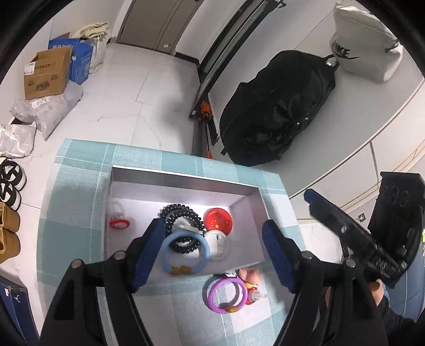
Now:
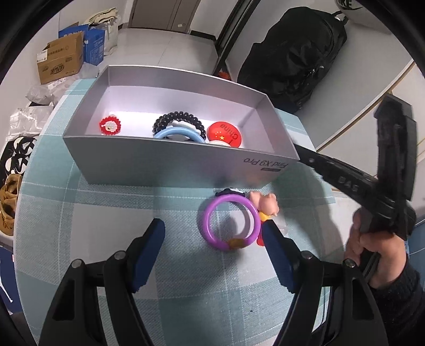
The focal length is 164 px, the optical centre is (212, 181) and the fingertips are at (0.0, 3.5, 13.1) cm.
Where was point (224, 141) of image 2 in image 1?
[219, 230]
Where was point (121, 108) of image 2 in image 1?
[125, 199]
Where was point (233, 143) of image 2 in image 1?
[226, 229]
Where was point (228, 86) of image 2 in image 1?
[223, 184]
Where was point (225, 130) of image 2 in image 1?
[219, 218]
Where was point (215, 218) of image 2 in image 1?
[215, 292]
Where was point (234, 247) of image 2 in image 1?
[230, 311]
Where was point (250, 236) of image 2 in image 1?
[240, 303]
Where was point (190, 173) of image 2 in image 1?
[199, 272]
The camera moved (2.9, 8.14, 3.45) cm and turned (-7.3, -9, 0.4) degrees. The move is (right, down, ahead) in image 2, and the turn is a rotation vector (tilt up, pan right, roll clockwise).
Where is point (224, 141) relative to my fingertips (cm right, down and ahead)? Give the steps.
Match in image 1: (219, 230)
Lens distortion: small
With the camera's turn undone = (219, 230) rotated by (7.3, 9, -0.4) degrees = (245, 208)
Parallax in y = 208 − 141 = 67 px
Pixels from centre = 208 − 181 = 27 px
Depth = (focal length × move down − pixels from centre × move ahead) ÷ parallax = (164 × 8.14 − 27 × 3.45) ÷ 67 = (1334.96 − 93.15) ÷ 67 = 1241.81 ÷ 67 = 18.5 cm
Right of the camera = (x − centre x) × depth ÷ focal length = (224 − 212) × 18.5 ÷ 164 = 1.4 cm
Down from the camera = (y − centre y) × depth ÷ focal length = (141 − 181) × 18.5 ÷ 164 = -4.5 cm
From the fingertips = (right, down, depth) − fingertips = (1.4, -4.5, 18.5) − (0.0, 3.5, 13.1) = (1.4, -8.0, 5.4) cm
Is that point where the fingertips would close? no
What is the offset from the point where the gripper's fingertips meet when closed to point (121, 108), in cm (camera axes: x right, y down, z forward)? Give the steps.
Match in image 1: (125, 199)
Lens distortion: too large to triangulate
Depth by eye ≈ 15.4 cm
Right of the camera ≈ -10.5 cm
Down from the camera ≈ -8.4 cm
From the fingertips = (right, down, depth) − fingertips = (-10.5, -8.4, 15.4) − (0.0, 3.5, 13.1) = (-10.5, -11.9, 2.3) cm
Is that point where the fingertips would close? no
